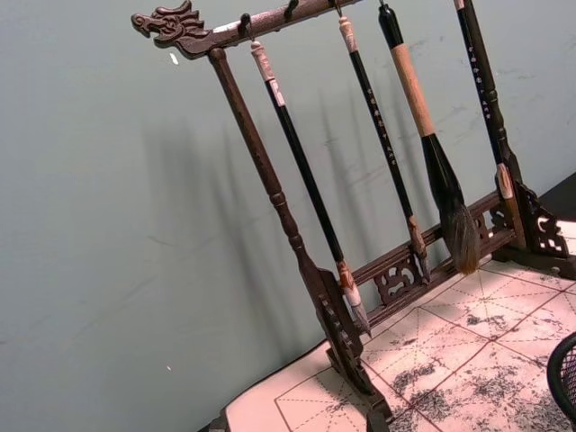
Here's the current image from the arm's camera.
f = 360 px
shallower of pixel column 251, row 81 and pixel column 429, row 60: Pixel column 251, row 81.
shallower of pixel column 350, row 69 and pixel column 274, row 181: Pixel column 274, row 181.
shallower of pixel column 427, row 210 and pixel column 240, row 33: Pixel column 240, row 33.
camera-to-pixel column 322, row 301 distance: 38.4cm.
pixel column 251, row 81 to pixel column 274, row 181 dist: 20.6cm.
Distance (pixel column 350, row 69, pixel column 429, row 60): 15.2cm.
